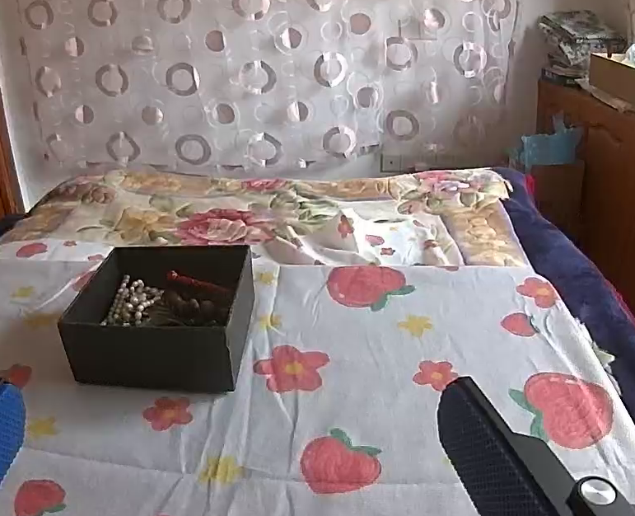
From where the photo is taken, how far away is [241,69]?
2017mm

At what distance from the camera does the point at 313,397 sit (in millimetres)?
344

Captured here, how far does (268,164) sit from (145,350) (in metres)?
1.949

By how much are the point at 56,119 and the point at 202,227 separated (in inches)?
53.13

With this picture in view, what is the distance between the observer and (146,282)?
437mm

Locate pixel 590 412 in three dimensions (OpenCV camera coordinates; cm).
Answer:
(20.0, 10.9, 31.4)

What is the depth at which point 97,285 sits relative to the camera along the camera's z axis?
15.30 inches

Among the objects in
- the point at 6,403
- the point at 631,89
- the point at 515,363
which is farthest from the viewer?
the point at 631,89

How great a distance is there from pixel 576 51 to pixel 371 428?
80.79 inches

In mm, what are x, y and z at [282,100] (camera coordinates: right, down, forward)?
(-136, -671, 2089)

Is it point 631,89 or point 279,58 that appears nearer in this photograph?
point 631,89

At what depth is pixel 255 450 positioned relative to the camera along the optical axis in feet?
0.981

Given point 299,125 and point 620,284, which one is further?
point 299,125

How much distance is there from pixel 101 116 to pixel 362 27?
121.8cm

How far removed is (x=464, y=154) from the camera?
2.188 m

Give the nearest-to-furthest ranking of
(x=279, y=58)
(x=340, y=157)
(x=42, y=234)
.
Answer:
(x=42, y=234) < (x=279, y=58) < (x=340, y=157)

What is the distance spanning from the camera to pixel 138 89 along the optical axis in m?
2.029

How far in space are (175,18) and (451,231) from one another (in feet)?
4.852

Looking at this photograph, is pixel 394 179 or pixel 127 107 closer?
pixel 394 179

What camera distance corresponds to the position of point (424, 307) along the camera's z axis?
44.0 centimetres

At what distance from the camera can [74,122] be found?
207.3 cm

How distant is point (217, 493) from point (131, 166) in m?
2.151

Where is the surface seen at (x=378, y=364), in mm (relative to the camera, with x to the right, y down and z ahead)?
(47, 80, 375)
